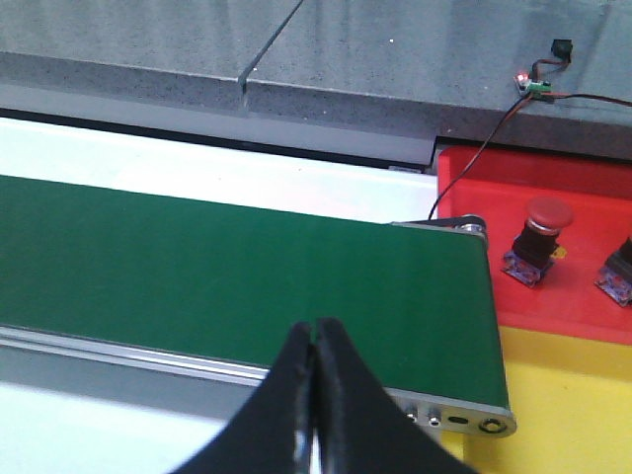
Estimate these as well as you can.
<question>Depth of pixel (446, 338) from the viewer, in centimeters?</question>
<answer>~31.8 centimeters</answer>
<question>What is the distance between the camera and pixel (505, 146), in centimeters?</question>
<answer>~53.9 centimeters</answer>
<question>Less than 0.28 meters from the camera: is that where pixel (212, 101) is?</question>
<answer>no</answer>
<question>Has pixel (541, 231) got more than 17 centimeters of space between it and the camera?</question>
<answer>yes</answer>
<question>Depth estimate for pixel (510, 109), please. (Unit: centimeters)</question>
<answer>~50.2 centimeters</answer>
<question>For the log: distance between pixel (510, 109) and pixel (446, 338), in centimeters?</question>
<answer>~29.0 centimeters</answer>
